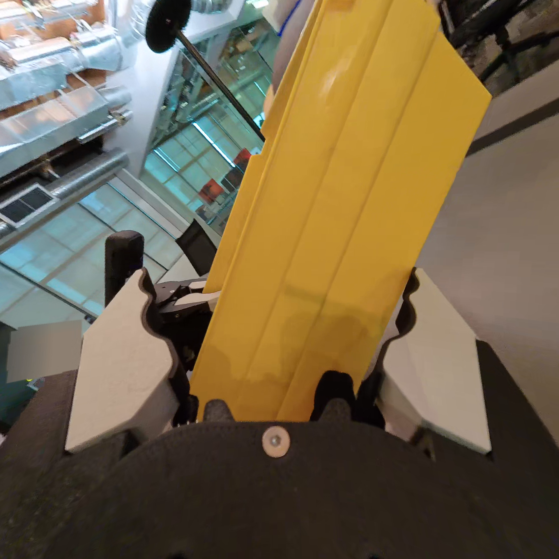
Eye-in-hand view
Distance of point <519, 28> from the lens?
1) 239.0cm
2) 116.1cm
1
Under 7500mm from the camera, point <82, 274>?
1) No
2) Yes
2
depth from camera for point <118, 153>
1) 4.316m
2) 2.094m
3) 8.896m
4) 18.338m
1
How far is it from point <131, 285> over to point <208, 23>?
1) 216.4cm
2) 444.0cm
2
